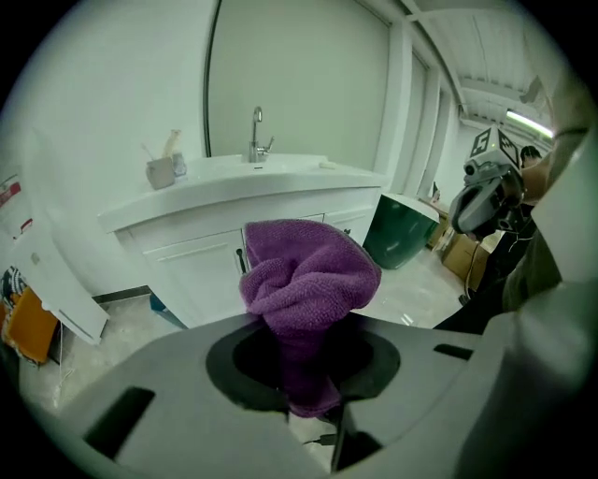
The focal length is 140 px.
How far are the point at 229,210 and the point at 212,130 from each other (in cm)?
69.5

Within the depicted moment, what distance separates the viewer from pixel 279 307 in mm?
74

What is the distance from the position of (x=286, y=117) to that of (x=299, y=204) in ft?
2.503

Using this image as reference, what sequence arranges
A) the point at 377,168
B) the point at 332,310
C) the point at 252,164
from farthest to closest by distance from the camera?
the point at 377,168 > the point at 252,164 > the point at 332,310

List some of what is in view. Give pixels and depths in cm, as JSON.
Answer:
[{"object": "cloth", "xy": [309, 282], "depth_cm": 7.2}, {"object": "white cabinet doors", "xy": [202, 271], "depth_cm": 37.8}, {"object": "dark green bin", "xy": [401, 228], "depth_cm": 85.8}, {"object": "tap", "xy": [252, 151], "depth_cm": 62.0}]

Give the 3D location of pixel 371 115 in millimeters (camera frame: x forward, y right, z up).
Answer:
(1023, 691, 1194)

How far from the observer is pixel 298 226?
8.9 centimetres

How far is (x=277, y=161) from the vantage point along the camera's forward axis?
736 mm

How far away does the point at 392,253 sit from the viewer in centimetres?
101.6

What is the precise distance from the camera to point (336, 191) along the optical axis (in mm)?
465

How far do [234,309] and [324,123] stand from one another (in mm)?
1315

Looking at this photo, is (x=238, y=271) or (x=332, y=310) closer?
(x=332, y=310)

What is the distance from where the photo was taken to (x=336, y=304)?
0.070m

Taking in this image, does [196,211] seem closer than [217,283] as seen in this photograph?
Yes

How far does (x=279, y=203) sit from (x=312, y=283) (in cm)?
34.4

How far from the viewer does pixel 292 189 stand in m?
0.360

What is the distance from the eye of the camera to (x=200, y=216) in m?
0.295

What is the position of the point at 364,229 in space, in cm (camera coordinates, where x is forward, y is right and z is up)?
(70.8, 34.3, 4.6)
